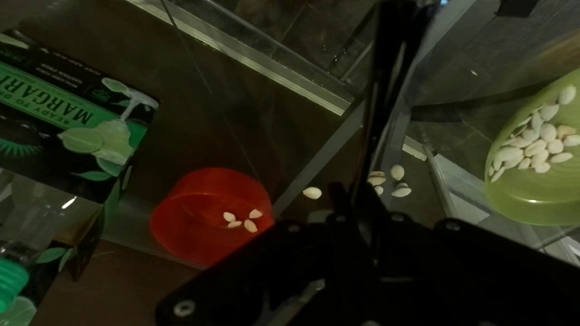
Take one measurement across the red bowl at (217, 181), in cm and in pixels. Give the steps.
Physical size ≈ 11.6 cm
Edges: (161, 245), (258, 181)
Size in pixels = √((258 - 161)² + (245 - 181)²) = 116 px
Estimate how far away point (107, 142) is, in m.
0.219
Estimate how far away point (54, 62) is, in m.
0.236
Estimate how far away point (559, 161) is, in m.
0.293
